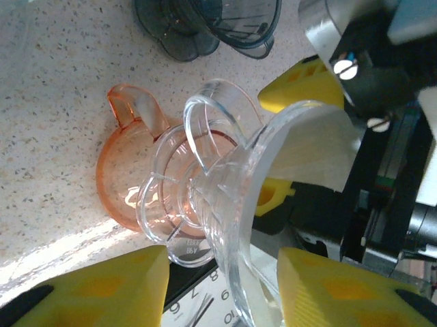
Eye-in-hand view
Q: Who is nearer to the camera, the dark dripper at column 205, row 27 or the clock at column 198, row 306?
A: The dark dripper.
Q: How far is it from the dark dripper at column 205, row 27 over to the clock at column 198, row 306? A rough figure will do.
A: 245 mm.
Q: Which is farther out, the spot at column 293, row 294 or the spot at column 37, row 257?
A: The spot at column 37, row 257.
